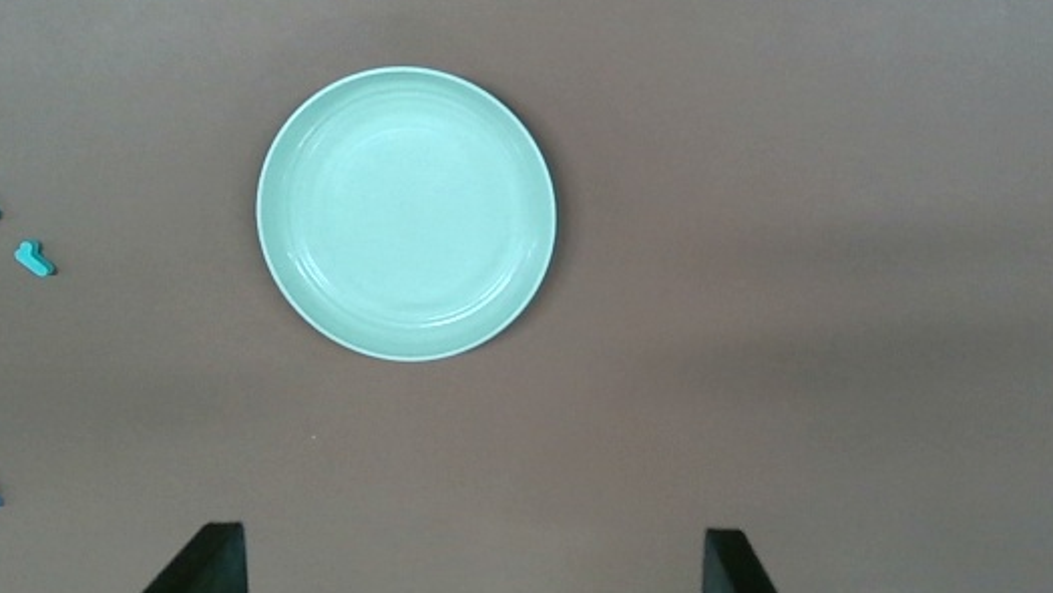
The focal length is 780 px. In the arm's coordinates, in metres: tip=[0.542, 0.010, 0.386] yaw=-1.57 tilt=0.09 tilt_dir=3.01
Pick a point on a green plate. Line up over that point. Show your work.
Green plate: at (408, 214)
Going straight down, the gripper lands at: (518, 236)
Gap right in the picture ~ -0.075 m
Gap up in the picture ~ 0.015 m
Picture right, in the arm's axes = (cos(yaw), sin(yaw)) = (cos(-1.57), sin(-1.57)) = (0.001, -1.000)
Picture up, in the arm's axes = (-sin(yaw), cos(yaw)) = (1.000, 0.001)
Move = gap right * picture right + gap up * picture up = -0.075 * (0.001, -1.000) + 0.015 * (1.000, 0.001) = (0.015, 0.075) m
Target = tip + move = (0.542, 0.010) + (0.015, 0.075) = (0.557, 0.085) m
Distance to move = sqrt(0.015**2 + 0.075**2) = 0.076 m
Lined up to begin with (within 0.02 m)? 0.076 >= 0.02, so no
